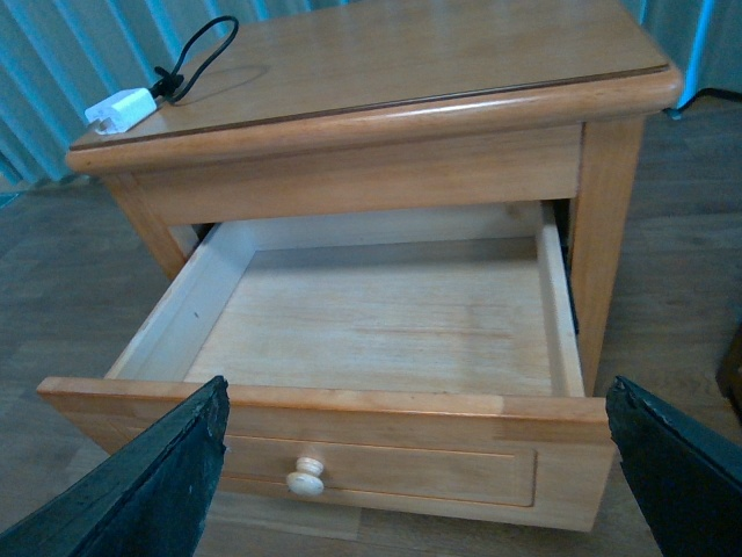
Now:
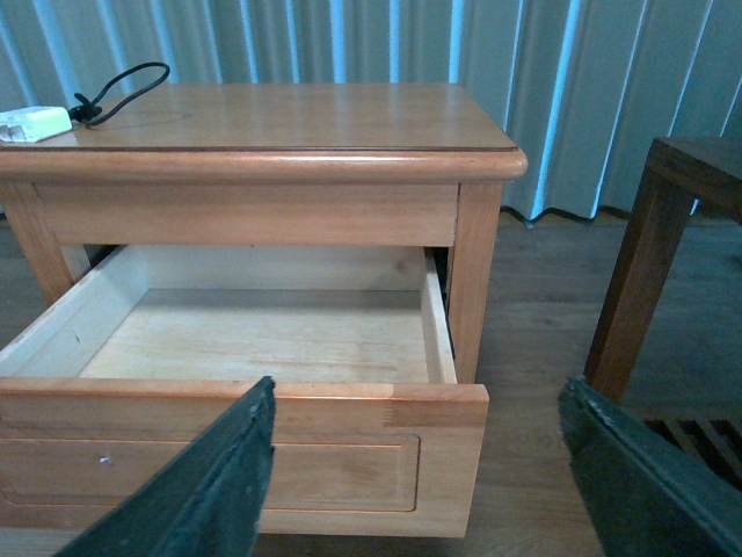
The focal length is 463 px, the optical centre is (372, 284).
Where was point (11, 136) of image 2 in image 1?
[104, 129]
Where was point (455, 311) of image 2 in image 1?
[578, 271]
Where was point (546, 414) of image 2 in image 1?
[692, 354]
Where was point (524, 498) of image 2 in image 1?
hidden
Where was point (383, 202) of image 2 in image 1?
[486, 155]
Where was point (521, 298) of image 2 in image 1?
[662, 213]
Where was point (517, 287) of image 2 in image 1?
[658, 198]
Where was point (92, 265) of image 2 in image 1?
[199, 238]
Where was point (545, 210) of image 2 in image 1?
[698, 93]
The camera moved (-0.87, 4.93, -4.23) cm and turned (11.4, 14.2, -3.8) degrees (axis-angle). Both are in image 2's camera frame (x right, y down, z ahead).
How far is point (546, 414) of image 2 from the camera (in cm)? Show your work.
In image 1: (692, 354)
Lens distortion: small
Corrected for the turn = (692, 354) rotated by (-11.4, -14.2, 3.8) degrees = (548, 454)
Parallax in y = 454 - 414 = 40 px
Pixels from centre = 454 - 284 = 170 px
Depth = (focal length * move down - pixels from centre * move ahead) / parallax = (463 * 4.93 - 170 * (-4.23)) / 40 = (2282.59 - (-719.1)) / 40 = 3001.69 / 40 = 75.0 cm
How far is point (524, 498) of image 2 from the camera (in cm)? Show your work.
In image 1: hidden, so can't triangulate
Depth by eye ~ 63.7 cm
